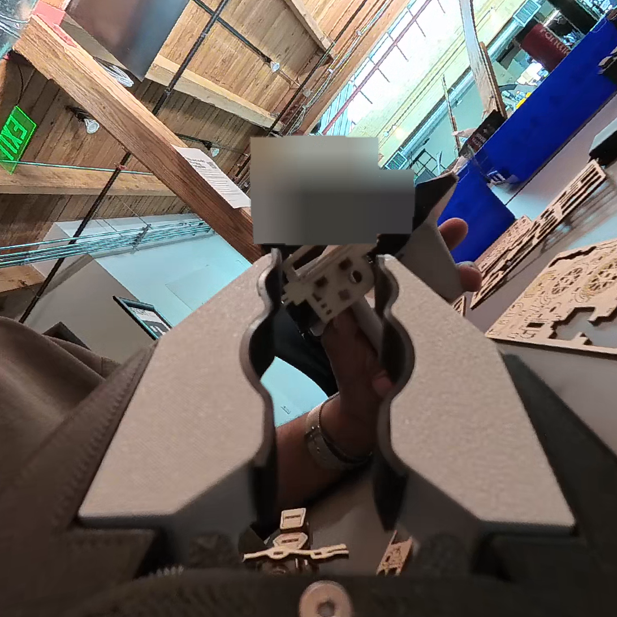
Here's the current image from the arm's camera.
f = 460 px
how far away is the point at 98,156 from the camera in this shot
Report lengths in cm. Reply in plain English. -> 437.8 cm or so.
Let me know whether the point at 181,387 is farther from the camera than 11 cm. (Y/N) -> N.
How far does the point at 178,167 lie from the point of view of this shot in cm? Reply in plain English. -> About 218.8 cm.
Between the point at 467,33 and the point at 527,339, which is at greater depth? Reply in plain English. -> The more distant is the point at 467,33.
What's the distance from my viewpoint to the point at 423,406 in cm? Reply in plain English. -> The depth is 8.0 cm.
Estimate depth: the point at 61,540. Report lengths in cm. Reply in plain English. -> I'd say 6.3 cm.
